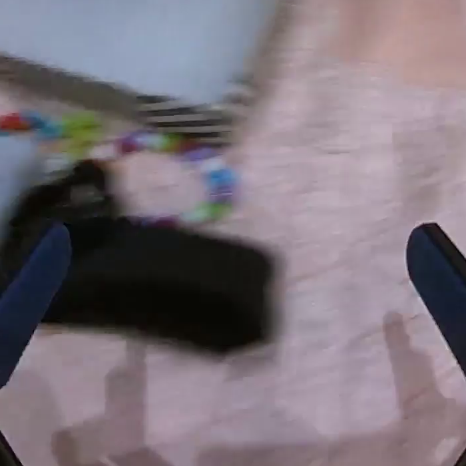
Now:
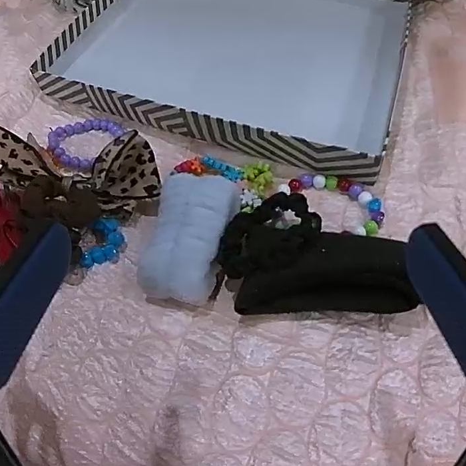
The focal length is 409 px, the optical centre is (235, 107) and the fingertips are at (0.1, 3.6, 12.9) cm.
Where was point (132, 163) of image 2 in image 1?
out of view
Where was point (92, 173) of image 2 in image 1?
out of view
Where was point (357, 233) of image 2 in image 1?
[184, 222]
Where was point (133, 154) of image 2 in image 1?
out of view
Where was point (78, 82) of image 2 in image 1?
out of view
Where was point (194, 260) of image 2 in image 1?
out of view
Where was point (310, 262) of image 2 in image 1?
[99, 262]
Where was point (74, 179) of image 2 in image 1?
out of view
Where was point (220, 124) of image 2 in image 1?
[45, 72]
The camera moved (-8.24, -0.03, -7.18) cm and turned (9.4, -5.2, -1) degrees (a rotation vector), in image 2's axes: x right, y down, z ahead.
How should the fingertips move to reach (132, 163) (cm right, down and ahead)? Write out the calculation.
Same point in image 1: out of view, so can't triangulate
Depth ≈ 26.9 cm
Right of the camera ≈ -7.0 cm
Down from the camera ≈ 3.8 cm
From the fingertips = (right, down, depth) − fingertips = (-7.0, 3.8, 26.9) − (0.1, 3.6, 12.9) = (-7.1, 0.2, 14.0) cm
Would the fingertips close on that exact spot? no
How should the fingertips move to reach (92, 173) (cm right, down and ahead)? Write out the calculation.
Same point in image 1: out of view, so can't triangulate
Depth ≈ 27.1 cm
Right of the camera ≈ -10.0 cm
Down from the camera ≈ 4.6 cm
From the fingertips = (right, down, depth) − fingertips = (-10.0, 4.6, 27.1) − (0.1, 3.6, 12.9) = (-10.1, 1.0, 14.2) cm
Would the fingertips close on that exact spot? no
